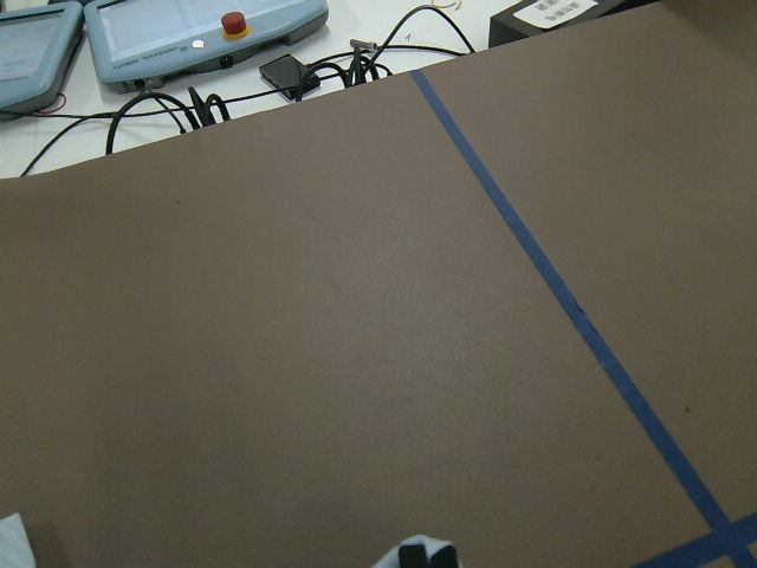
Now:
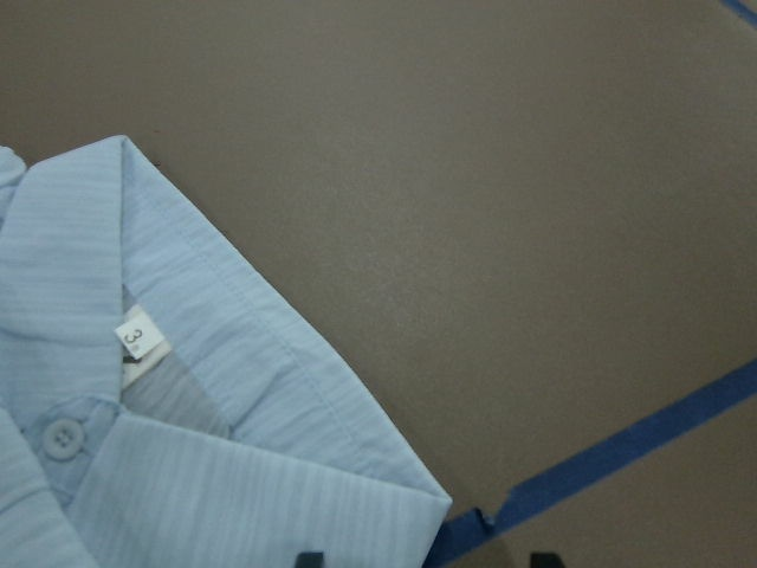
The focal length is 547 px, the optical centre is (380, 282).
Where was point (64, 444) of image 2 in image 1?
out of view
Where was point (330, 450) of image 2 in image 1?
out of view
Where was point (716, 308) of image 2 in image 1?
out of view
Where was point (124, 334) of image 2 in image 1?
out of view
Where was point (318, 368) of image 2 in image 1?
out of view
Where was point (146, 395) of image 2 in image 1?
out of view
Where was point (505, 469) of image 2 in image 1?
out of view
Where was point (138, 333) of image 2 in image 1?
out of view
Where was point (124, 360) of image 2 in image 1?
out of view
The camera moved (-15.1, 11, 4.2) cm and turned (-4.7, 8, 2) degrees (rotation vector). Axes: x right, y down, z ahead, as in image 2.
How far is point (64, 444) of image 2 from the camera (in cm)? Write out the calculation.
Match in image 1: out of view, so can't triangulate
Estimated depth ≈ 16.9 cm
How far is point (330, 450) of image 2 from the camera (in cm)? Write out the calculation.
Match in image 1: out of view, so can't triangulate
Estimated depth ≈ 17.0 cm
